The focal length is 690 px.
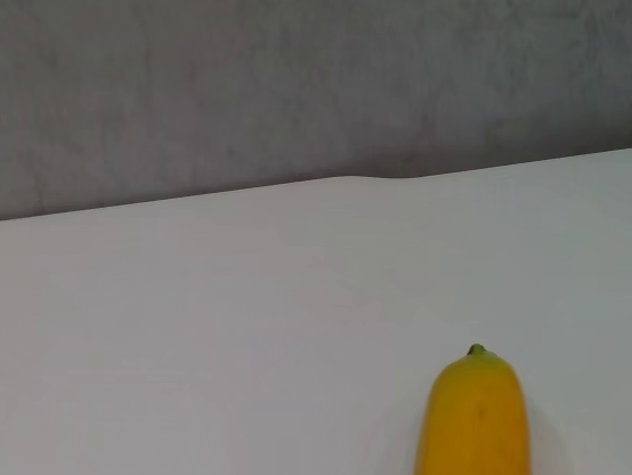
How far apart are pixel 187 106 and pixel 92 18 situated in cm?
8.1

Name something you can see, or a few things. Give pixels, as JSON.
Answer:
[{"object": "banana", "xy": [474, 436]}]

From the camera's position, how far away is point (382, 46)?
479 mm

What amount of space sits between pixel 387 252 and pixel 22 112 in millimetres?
265

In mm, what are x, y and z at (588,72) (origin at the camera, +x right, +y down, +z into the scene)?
(195, -118, 503)

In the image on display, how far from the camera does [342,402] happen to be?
32.0 cm

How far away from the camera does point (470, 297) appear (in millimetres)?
379

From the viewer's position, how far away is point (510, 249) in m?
0.417

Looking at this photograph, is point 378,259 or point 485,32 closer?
point 378,259

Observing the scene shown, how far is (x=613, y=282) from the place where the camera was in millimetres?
380

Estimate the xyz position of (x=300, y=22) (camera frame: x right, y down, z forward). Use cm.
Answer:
(-1.0, -14.4, 46.6)

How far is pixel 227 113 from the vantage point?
48.9 centimetres

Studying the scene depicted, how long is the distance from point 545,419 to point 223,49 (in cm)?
31.0

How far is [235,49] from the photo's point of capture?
1.541 feet

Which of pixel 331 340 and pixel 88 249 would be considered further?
pixel 88 249

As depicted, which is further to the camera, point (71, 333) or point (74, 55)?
point (74, 55)

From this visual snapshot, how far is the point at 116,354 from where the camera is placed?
0.363 metres

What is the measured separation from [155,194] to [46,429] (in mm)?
228
